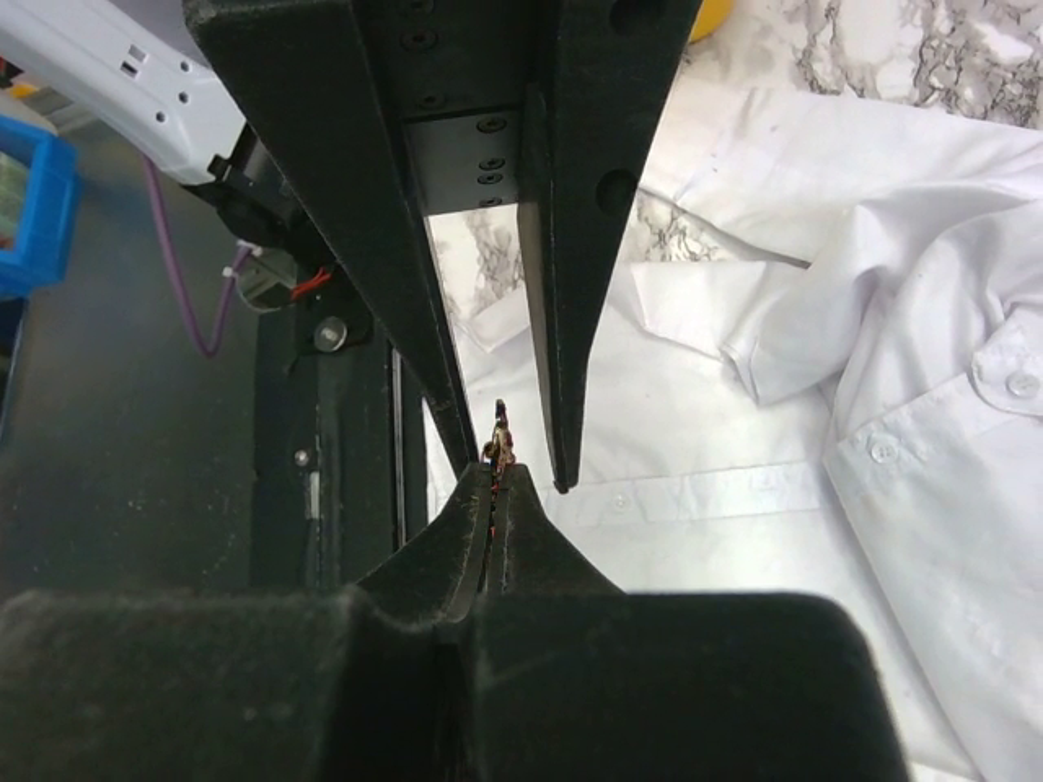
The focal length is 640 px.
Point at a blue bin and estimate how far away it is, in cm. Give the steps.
Pixel: (38, 259)
Opposite edges: (39, 129), (39, 285)
Apparent span = 285 − 129 = 156 px
Real span ≈ 15.6 cm
Distance = focal length × real span ÷ apparent span = 640 × 15.6 ÷ 156 = 64.0 cm
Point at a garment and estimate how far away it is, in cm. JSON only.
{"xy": [747, 463], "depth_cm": 38.8}
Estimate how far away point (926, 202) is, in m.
0.30
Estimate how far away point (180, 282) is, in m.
0.59
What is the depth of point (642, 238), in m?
0.46
